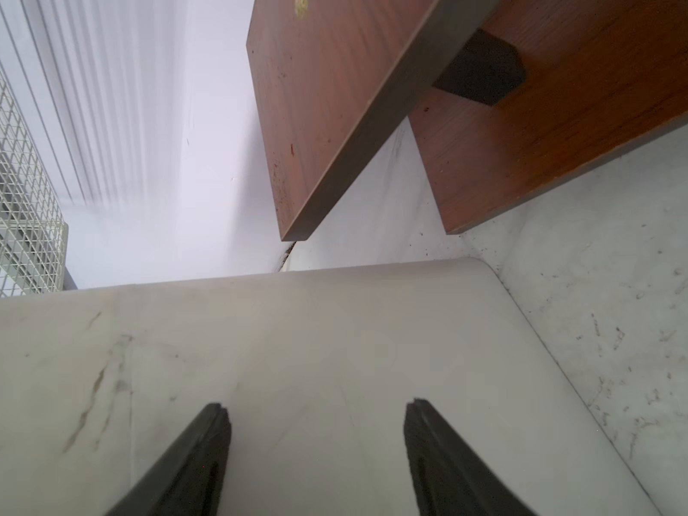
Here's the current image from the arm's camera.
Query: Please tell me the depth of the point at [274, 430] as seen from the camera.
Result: 10.1 centimetres
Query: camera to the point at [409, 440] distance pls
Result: 10.1 centimetres
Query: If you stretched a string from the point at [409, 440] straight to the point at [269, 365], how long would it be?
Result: 5.6 centimetres
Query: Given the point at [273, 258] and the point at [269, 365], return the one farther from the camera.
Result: The point at [273, 258]
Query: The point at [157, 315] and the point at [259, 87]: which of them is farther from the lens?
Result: The point at [259, 87]
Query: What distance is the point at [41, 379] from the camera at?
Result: 8.6 centimetres
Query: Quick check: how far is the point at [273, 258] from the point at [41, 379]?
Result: 46.2 centimetres
